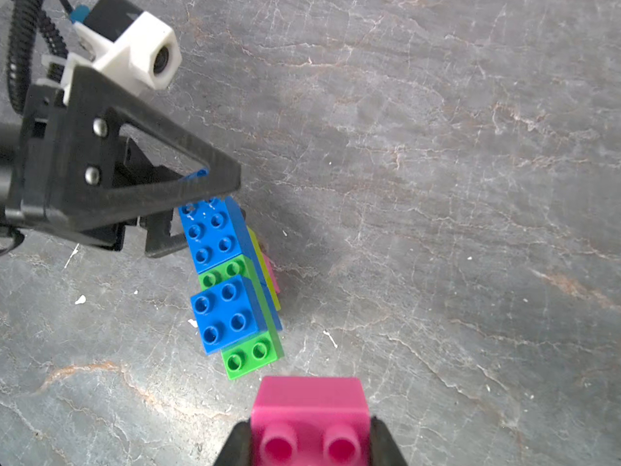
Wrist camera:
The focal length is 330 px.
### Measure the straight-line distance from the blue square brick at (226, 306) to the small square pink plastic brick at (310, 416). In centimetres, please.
Close to 11.1 cm.

